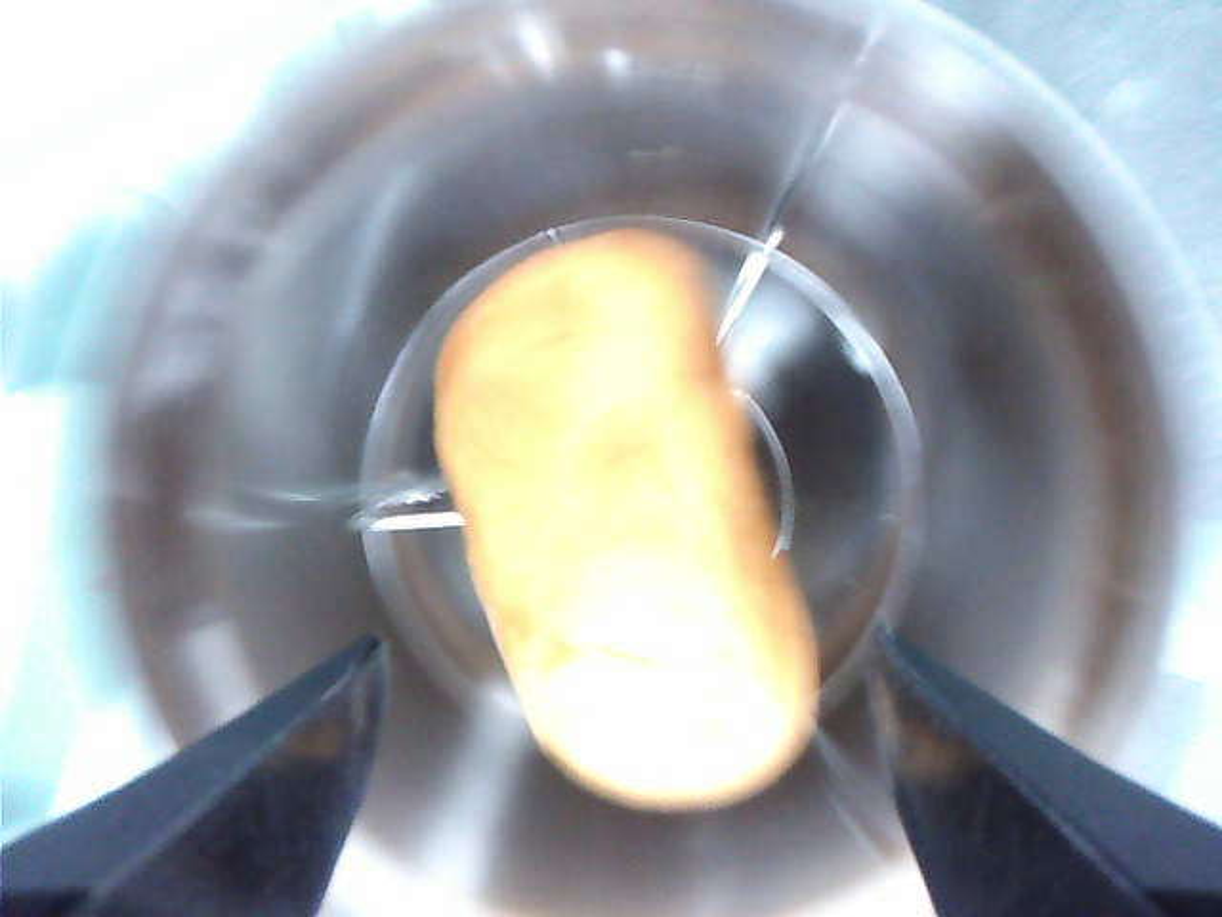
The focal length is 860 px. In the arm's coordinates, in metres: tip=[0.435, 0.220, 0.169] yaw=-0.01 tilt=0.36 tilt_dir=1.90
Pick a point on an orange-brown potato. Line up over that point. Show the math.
Orange-brown potato: pixel (615, 512)
Going straight down, the gripper lands at: (637, 653)
Error right in the image ≈ -0.003 m
Error up in the image ≈ 0.021 m
Image right, in the arm's axes = (cos(yaw), sin(yaw)) = (cos(-0.01), sin(-0.01)) = (1.000, -0.010)
Image up, in the arm's axes = (-sin(yaw), cos(yaw)) = (0.010, 1.000)
Move = error right · image right + error up · image up = -0.003 · (1.000, -0.010) + 0.021 · (0.010, 1.000) = (-0.003, 0.021) m
Target = tip + move = (0.435, 0.220) + (-0.003, 0.021) = (0.432, 0.241) m
Distance to move = √((-0.003)² + 0.021²) = 0.021 m
Lined up to begin with (within 0.02 m)? 0.021 ≥ 0.02, so no
